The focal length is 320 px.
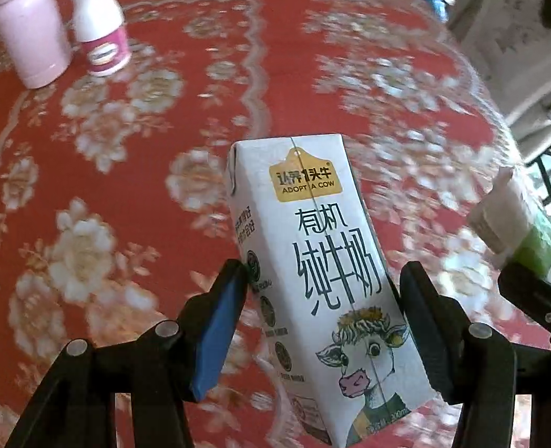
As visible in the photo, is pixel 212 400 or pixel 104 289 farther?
pixel 104 289

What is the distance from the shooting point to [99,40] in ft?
0.742

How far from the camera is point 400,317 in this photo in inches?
4.15

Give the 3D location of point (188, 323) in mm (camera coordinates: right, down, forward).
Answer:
(-25, 28, 85)

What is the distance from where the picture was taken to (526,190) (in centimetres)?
12.2

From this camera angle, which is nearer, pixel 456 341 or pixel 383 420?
pixel 456 341

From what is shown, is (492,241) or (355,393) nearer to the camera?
(355,393)

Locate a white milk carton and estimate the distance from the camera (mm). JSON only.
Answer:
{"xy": [322, 266], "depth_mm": 106}

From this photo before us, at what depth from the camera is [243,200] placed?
4.54 inches

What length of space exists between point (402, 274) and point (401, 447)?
13.4 centimetres

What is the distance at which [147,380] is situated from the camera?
0.065 m

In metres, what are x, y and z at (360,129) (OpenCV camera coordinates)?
(0.070, -0.078, 0.253)

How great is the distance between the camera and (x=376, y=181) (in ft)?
0.765

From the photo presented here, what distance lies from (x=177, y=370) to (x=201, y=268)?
0.420 feet

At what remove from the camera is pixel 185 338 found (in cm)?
8.1

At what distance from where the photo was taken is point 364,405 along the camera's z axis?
0.301ft

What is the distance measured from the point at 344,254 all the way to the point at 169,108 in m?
0.211

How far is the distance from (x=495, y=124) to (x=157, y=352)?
358mm
